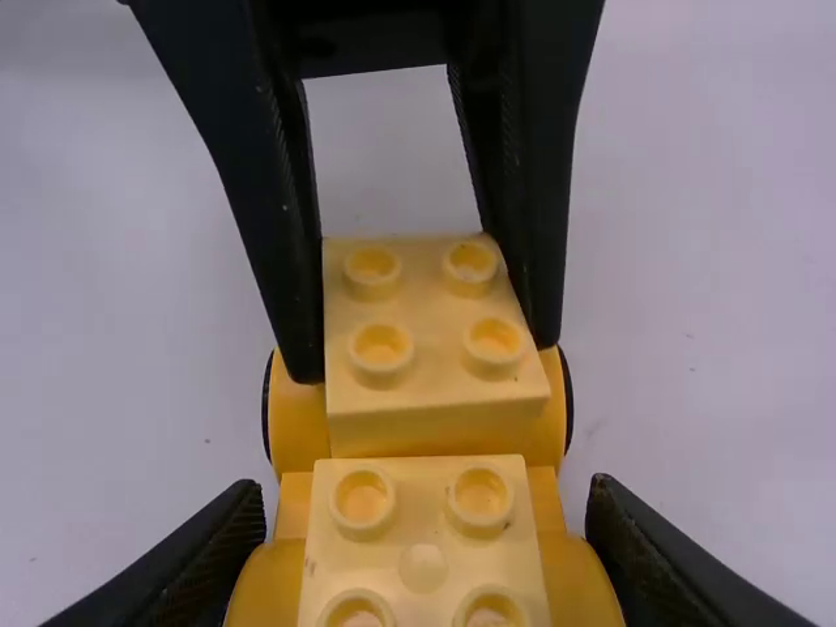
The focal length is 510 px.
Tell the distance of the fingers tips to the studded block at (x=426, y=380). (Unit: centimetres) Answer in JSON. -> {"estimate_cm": 3.0}
